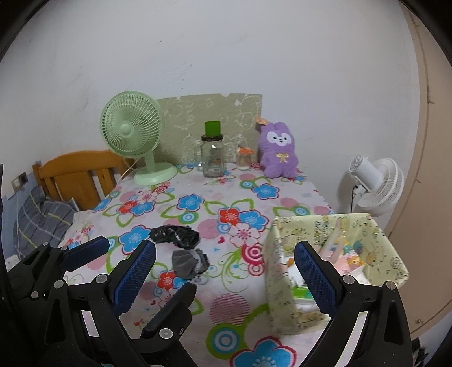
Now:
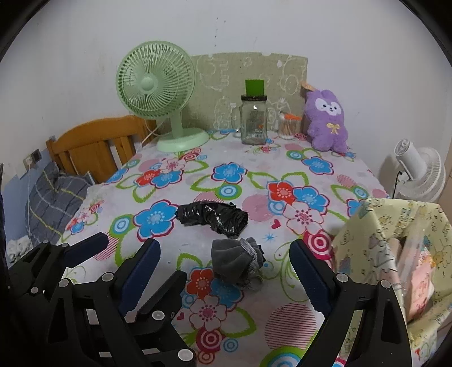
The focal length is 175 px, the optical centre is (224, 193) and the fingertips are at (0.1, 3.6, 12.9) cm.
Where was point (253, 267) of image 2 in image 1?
[198, 267]
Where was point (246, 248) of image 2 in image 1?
[193, 254]
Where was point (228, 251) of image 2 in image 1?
[181, 257]
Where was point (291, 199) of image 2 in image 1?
[236, 221]
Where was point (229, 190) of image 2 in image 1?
[189, 216]
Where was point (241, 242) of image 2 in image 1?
[190, 251]
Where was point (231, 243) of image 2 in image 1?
[184, 252]
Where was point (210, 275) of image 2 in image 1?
[172, 275]
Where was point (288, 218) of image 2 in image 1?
[231, 235]
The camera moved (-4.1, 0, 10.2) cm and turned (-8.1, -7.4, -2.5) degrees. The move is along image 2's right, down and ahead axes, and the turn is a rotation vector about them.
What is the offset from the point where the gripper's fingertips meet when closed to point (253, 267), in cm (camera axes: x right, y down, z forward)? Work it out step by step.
Match in image 1: (198, 267)
Lens distortion: too large to triangulate
Estimated depth ≈ 16.8 cm
Right of the camera ≈ 3.0 cm
Down from the camera ≈ 7.7 cm
From the fingertips = (right, down, depth) - fingertips = (3.0, 7.7, 16.8) - (0.1, 3.6, 12.9) = (2.9, 4.1, 3.9) cm
Between the fingers? no
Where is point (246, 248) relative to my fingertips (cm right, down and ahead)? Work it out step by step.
Match in image 1: (193, 254)
Lens distortion: too large to triangulate
Estimated depth ≈ 17.7 cm
Right of the camera ≈ 2.3 cm
Down from the camera ≈ 5.8 cm
From the fingertips = (right, down, depth) - fingertips = (2.3, 5.8, 17.7) - (0.1, 3.6, 12.9) = (2.2, 2.2, 4.8) cm
Between the fingers? no
